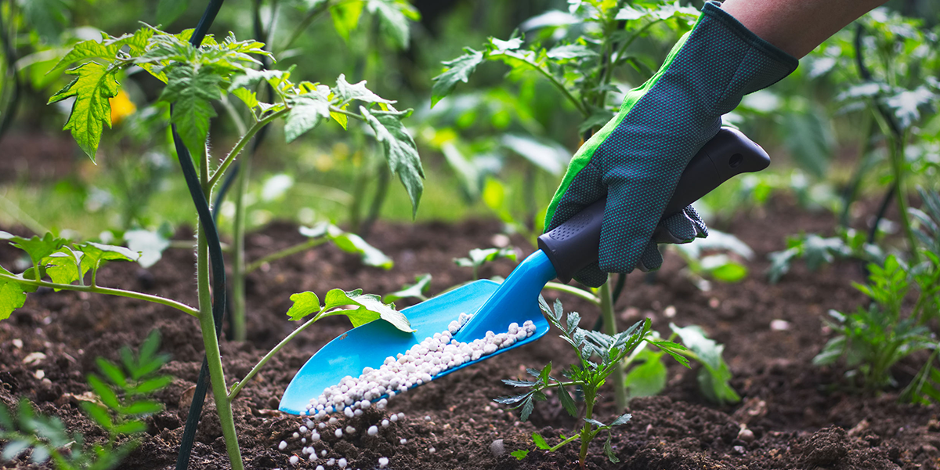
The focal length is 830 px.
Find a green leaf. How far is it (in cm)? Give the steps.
Pixel: (398, 150)
Edges: (380, 111), (417, 212)
Apparent size = √((417 - 380)² + (212 - 111)²) = 108 px
Actual size ≈ 5.6 cm
Distance from the camera = focal length × actual size / apparent size = 830 × 5.6 / 108 = 43.0 cm
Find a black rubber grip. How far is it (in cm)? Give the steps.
Pixel: (689, 189)
Edges: (548, 257), (758, 146)
Apparent size = √((758 - 548)² + (257 - 146)²) = 238 px
Actual size ≈ 13.8 cm
Distance from the camera = focal length × actual size / apparent size = 830 × 13.8 / 238 = 48.1 cm
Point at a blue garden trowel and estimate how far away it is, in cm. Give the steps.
Pixel: (517, 286)
Edges: (280, 406), (761, 150)
Apparent size = √((761 - 280)² + (406 - 150)²) = 545 px
Actual size ≈ 32.2 cm
Distance from the camera = focal length × actual size / apparent size = 830 × 32.2 / 545 = 49.0 cm
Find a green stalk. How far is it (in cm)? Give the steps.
Pixel: (239, 250)
Edges: (236, 340), (248, 152)
Apparent size = √((248 - 236)² + (340 - 152)²) = 188 px
Actual size ≈ 14.7 cm
Distance from the camera = focal length × actual size / apparent size = 830 × 14.7 / 188 = 64.9 cm
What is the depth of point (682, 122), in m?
0.460
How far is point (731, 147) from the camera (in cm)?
47.1
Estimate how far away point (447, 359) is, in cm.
46.5
